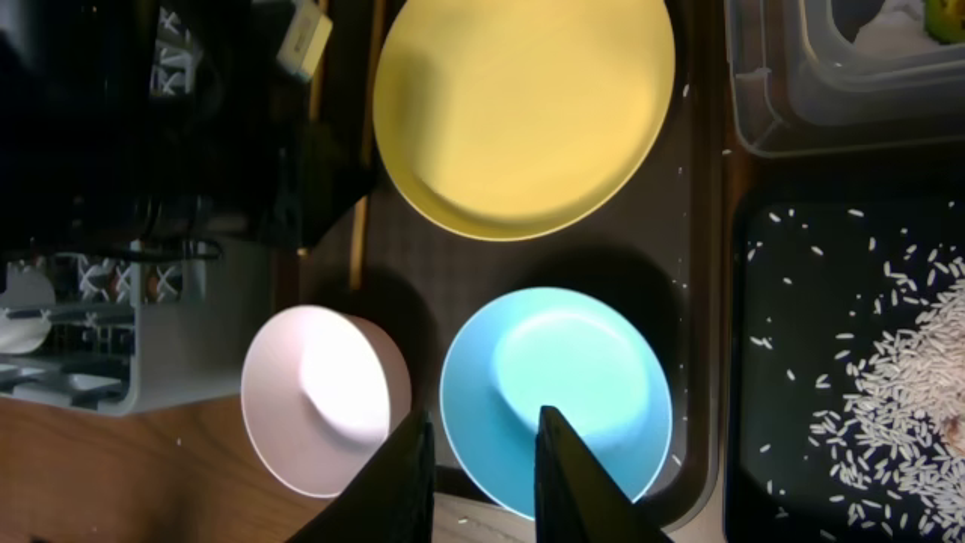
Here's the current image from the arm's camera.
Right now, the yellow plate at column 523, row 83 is 25.6 cm from the gripper tips.
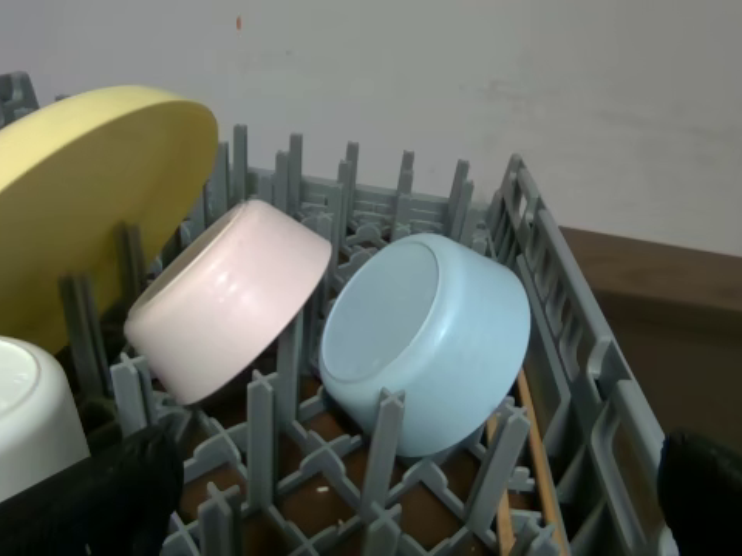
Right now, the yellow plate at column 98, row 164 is 16.7 cm from the gripper tips.
